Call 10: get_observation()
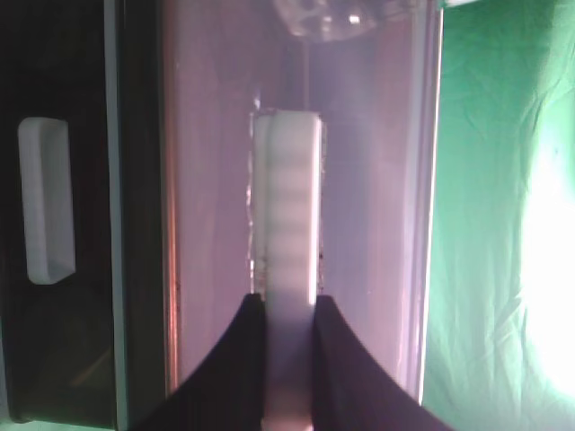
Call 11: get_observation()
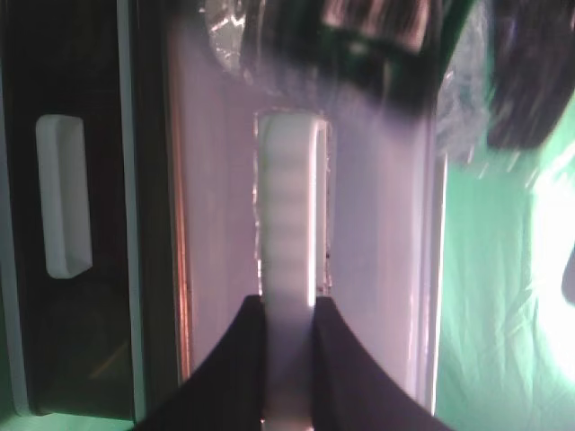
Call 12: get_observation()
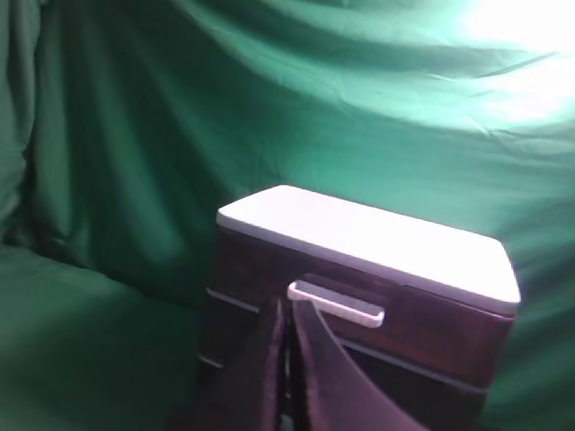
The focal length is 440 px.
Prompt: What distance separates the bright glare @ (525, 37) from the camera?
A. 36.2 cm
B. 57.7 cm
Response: B.

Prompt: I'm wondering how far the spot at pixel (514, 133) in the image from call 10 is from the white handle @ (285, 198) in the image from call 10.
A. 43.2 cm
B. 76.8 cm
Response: A.

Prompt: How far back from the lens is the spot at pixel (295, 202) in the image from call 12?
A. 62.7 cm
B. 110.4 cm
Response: A.

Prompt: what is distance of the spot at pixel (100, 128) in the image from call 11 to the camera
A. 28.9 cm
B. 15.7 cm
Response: A.

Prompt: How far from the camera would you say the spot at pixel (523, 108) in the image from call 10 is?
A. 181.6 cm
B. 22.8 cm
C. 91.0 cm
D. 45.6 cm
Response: D.

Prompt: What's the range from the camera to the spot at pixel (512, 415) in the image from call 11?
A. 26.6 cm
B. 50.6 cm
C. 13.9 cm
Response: B.

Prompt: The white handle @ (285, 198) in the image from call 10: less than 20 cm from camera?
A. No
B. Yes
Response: B.

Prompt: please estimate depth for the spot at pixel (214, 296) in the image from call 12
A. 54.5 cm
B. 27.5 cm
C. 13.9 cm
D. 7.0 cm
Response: A.

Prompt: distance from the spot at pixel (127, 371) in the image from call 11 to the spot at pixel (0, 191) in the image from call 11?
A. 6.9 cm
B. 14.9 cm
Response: B.

